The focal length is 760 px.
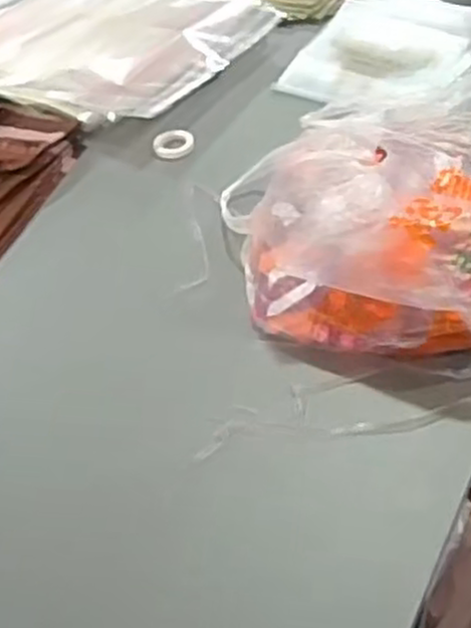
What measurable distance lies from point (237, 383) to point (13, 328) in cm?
22.4

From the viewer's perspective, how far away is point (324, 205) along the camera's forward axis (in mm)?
658

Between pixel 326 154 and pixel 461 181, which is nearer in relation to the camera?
pixel 461 181

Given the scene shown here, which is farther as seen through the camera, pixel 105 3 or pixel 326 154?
pixel 105 3

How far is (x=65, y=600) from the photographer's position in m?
0.637

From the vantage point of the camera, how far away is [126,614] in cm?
64.9

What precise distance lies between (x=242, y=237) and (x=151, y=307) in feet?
0.403

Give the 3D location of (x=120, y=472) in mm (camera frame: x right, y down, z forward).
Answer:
(-94, 129, 675)

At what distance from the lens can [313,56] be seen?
103.9 centimetres

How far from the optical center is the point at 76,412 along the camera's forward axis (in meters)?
0.693

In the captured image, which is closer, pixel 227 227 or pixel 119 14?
pixel 227 227

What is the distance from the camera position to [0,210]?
859 millimetres

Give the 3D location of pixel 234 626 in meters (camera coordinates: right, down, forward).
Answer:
(0.002, 0.249, 0.659)

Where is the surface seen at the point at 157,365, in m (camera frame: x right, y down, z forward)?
(-0.069, 0.044, 0.718)

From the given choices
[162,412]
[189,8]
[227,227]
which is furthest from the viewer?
[189,8]

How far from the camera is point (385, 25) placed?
1.050 metres

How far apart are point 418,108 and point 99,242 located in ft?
1.213

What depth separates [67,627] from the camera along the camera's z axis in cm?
63.2

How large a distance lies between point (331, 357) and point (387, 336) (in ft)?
0.192

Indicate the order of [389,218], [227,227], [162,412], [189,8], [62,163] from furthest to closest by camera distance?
[189,8], [62,163], [227,227], [162,412], [389,218]

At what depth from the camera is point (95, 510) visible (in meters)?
0.663

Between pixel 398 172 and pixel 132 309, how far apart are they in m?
0.290

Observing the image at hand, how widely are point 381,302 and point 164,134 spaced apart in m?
0.421
